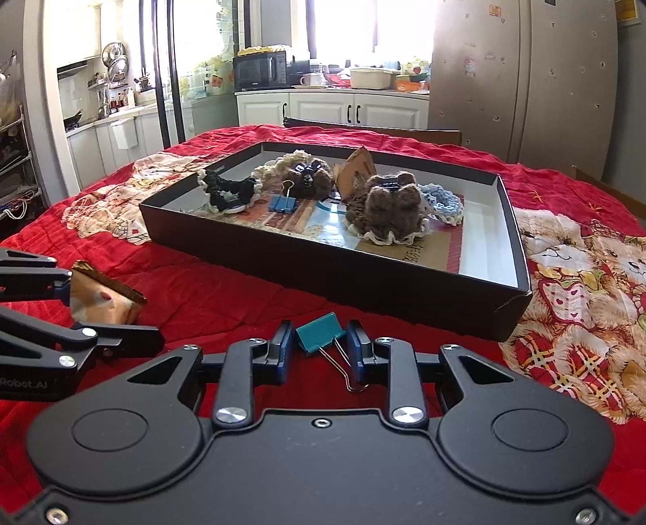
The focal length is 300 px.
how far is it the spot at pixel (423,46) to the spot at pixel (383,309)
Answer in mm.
It's about 2138 mm.

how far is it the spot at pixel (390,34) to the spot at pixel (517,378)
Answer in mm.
It's about 2305 mm.

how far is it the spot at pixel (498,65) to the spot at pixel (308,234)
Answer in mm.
It's about 1274 mm.

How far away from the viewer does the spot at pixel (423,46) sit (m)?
About 1.608 m.

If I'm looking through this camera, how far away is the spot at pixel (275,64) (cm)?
About 169.4 cm.

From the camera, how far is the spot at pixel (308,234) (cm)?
That's 25.7 cm.

